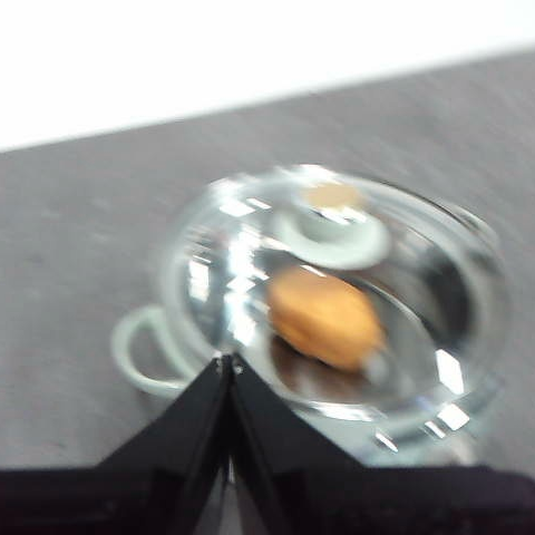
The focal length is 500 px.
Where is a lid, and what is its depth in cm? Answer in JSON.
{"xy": [411, 295], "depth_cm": 40.7}
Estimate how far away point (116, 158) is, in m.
0.731
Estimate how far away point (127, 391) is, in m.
0.443
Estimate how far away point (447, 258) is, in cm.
38.0
